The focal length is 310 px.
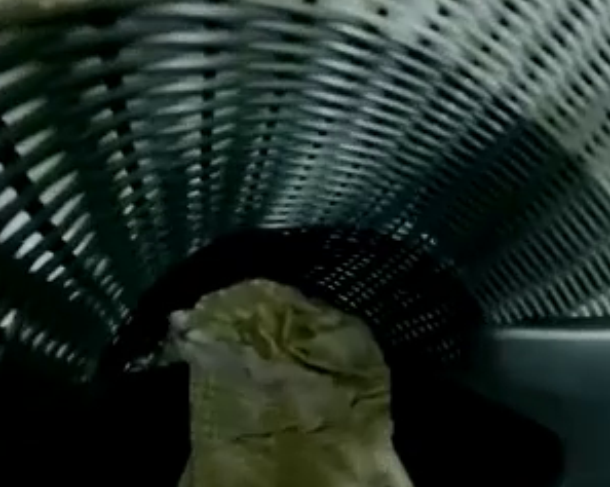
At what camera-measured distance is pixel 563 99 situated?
0.520ft

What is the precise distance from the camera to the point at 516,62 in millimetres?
148

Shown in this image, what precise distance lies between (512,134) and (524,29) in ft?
0.23

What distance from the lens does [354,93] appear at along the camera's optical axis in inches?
6.41

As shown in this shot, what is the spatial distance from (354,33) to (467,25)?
0.217ft

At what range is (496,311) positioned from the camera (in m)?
0.26

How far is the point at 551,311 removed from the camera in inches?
8.56

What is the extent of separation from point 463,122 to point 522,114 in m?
0.04

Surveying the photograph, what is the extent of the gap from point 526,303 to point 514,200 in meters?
0.09

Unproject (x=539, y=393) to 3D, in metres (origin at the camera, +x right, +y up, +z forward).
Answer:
(0.193, -0.127, 0.214)

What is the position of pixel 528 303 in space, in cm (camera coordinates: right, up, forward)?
(18.9, -5.3, 23.3)

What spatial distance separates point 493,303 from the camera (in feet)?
0.85

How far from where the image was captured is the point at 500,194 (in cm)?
21.8

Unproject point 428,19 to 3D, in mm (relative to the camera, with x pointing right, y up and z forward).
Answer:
(64, 111, 128)

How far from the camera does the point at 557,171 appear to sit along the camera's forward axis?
0.19 m

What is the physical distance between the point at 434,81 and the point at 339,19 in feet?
0.25

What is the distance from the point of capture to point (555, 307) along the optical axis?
214mm
